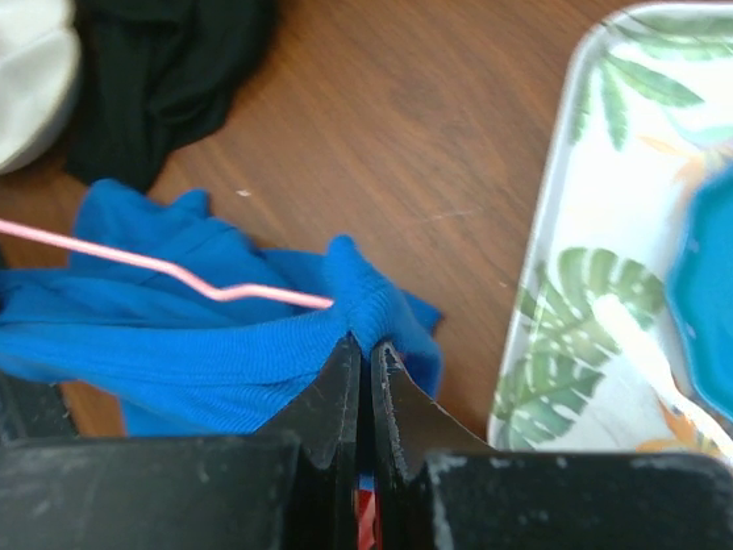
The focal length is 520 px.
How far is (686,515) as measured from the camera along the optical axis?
30mm

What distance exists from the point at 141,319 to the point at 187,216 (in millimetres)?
117

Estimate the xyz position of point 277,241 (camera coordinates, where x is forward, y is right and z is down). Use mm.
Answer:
(383, -66, -25)

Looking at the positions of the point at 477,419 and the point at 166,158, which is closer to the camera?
the point at 477,419

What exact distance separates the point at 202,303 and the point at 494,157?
210 mm

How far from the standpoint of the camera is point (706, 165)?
292 millimetres

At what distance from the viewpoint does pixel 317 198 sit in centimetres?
37.8

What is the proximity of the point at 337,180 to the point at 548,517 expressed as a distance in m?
0.356

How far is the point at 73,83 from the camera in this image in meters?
0.443

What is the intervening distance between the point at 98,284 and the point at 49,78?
25.2cm

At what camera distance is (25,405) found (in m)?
0.434

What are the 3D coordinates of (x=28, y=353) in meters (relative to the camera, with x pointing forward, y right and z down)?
(0.263, -0.173, 0.040)

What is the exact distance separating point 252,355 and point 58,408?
0.320 metres

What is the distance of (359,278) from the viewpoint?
0.486 ft

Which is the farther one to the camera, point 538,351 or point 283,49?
point 283,49

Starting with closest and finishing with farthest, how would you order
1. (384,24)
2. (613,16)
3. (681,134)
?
(681,134) → (613,16) → (384,24)

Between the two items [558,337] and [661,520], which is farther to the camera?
[558,337]

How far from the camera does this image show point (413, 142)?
0.361 meters

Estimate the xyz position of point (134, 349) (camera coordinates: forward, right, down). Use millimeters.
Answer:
(228, -102, 33)

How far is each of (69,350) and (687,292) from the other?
31.3 cm

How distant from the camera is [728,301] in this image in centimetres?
26.5

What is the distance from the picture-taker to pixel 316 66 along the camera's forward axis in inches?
15.74

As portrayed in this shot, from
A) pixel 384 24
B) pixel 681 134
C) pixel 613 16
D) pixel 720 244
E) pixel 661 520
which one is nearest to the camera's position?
pixel 661 520
